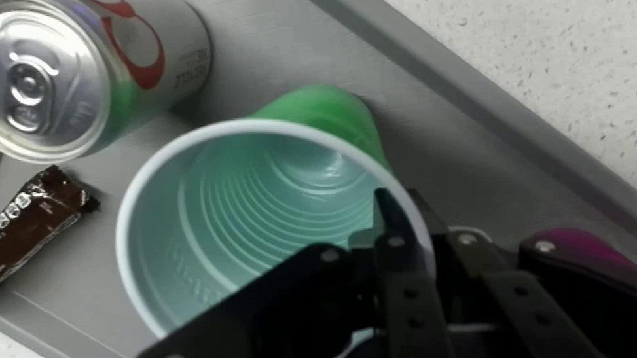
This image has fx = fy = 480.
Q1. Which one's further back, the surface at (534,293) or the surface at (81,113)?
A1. The surface at (81,113)

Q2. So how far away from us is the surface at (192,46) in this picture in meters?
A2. Approx. 0.219 metres

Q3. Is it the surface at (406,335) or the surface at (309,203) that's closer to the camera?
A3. The surface at (406,335)

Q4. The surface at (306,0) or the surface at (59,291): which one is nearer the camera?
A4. The surface at (306,0)

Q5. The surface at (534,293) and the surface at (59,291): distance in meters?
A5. Approx. 0.311 metres

